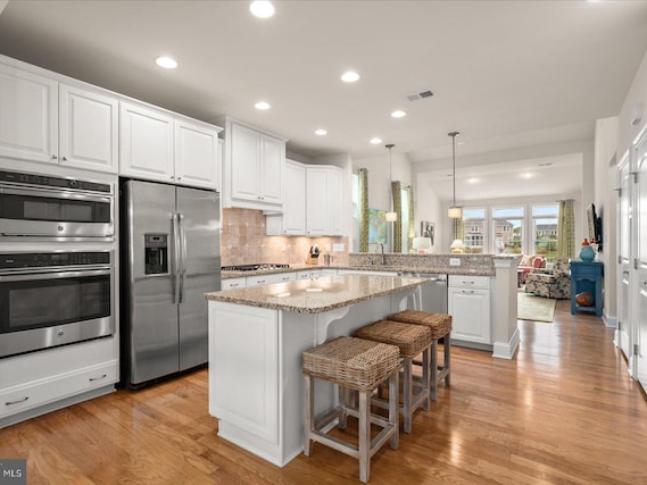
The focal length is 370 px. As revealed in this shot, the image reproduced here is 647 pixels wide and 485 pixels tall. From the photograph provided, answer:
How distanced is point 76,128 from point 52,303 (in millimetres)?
1242

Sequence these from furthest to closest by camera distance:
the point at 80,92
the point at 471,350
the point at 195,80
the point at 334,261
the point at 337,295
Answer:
1. the point at 334,261
2. the point at 471,350
3. the point at 195,80
4. the point at 80,92
5. the point at 337,295

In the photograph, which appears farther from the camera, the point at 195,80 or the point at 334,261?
the point at 334,261

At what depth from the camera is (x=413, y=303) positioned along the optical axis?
4148mm

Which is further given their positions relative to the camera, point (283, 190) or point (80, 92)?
point (283, 190)

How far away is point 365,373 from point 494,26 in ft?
7.60

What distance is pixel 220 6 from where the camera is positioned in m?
2.20

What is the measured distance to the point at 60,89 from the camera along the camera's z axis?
2.53 meters

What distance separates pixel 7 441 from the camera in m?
2.16

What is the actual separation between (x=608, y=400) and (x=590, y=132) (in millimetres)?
6153

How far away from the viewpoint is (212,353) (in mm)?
2264

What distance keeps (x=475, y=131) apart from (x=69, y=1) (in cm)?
424

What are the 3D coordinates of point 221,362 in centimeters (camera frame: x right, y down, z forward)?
(-61, 72, 222)

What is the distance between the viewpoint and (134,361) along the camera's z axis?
292 centimetres

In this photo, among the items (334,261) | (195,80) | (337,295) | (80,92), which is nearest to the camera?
(337,295)

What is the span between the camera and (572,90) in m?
3.48

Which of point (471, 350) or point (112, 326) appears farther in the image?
point (471, 350)

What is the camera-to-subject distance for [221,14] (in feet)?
7.46

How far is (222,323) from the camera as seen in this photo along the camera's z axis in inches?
86.9

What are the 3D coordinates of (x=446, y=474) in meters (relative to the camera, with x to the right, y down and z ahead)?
(0.62, 1.18, 1.92)

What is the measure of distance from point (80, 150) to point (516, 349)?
461cm

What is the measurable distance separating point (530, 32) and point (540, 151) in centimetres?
631

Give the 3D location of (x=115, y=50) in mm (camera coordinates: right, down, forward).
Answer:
(-1514, -1397, 2667)
